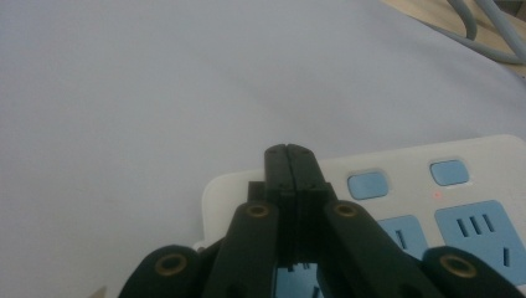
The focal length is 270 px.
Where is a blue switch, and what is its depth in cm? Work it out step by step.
Position in the image: (449, 173)
Edges: (448, 162), (451, 184)
Size in pixels = √((451 - 448)² + (184 - 162)²) = 22 px
Real size ≈ 1.1 cm
Depth = focal length · real size / size in pixels = 270 · 1.1 / 22 = 13.5 cm
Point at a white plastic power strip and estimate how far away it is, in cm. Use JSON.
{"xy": [491, 155], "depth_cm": 13.3}
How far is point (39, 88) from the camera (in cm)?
16.4
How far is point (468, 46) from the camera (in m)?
0.223
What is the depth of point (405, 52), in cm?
19.8
